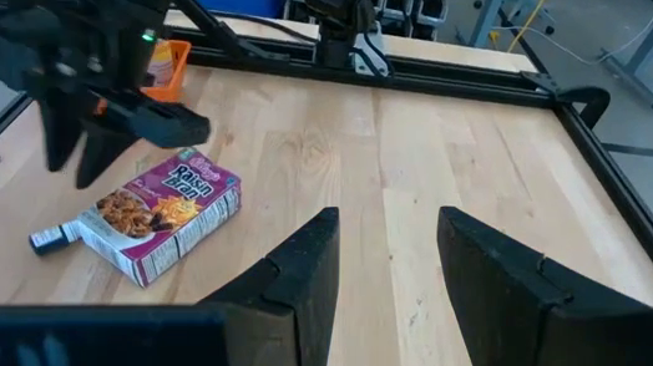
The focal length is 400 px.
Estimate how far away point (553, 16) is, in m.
3.366
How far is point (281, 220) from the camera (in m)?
0.404
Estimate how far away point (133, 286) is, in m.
0.330
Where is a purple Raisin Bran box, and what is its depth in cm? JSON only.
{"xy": [148, 222], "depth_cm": 33.0}
